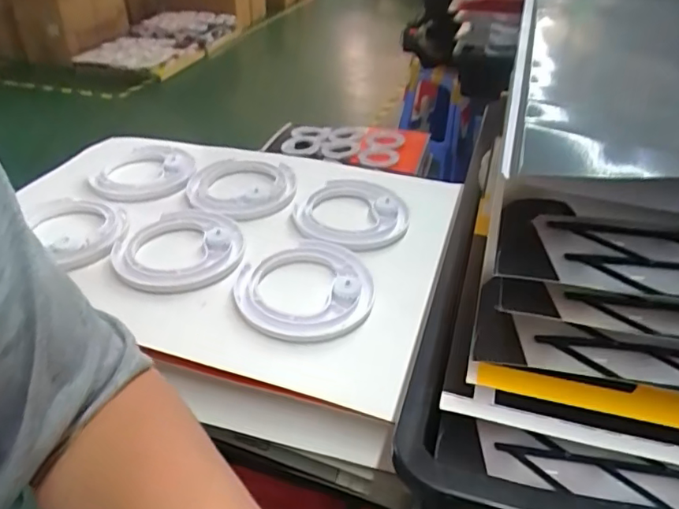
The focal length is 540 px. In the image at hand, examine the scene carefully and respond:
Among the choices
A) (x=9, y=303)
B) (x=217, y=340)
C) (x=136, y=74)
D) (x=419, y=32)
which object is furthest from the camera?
(x=136, y=74)

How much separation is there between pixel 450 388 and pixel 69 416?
19.7 centimetres

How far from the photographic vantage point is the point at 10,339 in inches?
9.91

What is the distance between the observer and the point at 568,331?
0.247m

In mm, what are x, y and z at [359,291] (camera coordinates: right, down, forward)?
(19, 35, 512)

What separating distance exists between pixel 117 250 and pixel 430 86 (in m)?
1.674

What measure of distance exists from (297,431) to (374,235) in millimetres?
227

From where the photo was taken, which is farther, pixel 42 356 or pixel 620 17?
pixel 620 17

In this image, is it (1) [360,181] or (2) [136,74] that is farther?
(2) [136,74]

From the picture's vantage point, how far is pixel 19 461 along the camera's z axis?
10.59 inches

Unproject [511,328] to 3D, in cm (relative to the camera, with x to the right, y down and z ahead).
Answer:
(8.2, 3.5, 25.7)

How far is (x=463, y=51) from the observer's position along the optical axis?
869 mm

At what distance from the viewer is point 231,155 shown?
2.434ft

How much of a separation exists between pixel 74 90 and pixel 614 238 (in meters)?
2.798

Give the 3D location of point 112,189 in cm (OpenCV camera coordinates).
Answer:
(-27.8, -8.0, 65.9)

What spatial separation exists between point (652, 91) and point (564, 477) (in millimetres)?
426

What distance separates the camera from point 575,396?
0.245m

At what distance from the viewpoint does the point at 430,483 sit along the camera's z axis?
249 millimetres

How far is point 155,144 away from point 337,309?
419 mm

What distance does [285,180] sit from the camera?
0.678m

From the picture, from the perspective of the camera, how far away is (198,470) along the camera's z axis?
261mm

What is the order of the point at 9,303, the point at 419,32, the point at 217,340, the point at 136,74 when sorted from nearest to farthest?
the point at 9,303, the point at 217,340, the point at 419,32, the point at 136,74

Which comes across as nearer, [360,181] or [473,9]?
[360,181]
